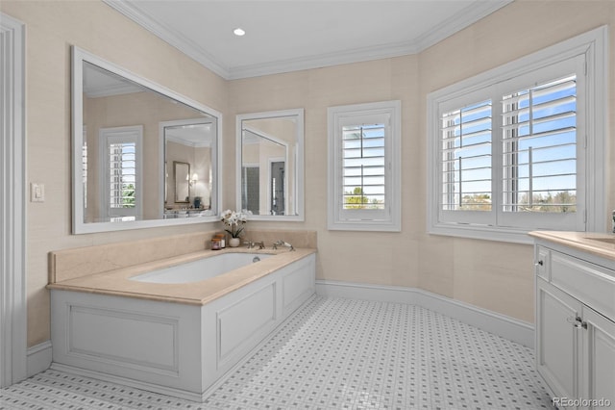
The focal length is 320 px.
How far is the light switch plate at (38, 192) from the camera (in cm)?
200.1
